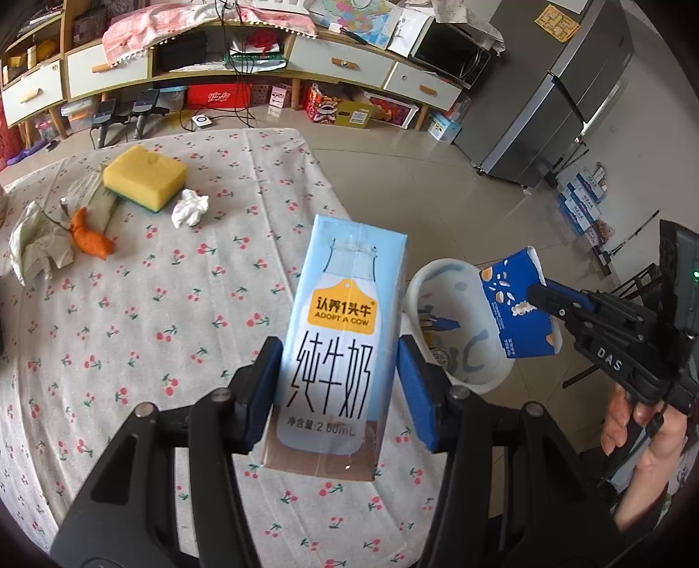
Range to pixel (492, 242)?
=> 100.4 centimeters
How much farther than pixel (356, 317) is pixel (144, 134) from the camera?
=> 58.9 centimeters
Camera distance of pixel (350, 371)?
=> 9.7 centimeters
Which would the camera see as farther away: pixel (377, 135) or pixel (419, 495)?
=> pixel (377, 135)
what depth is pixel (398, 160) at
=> 107.0 centimeters
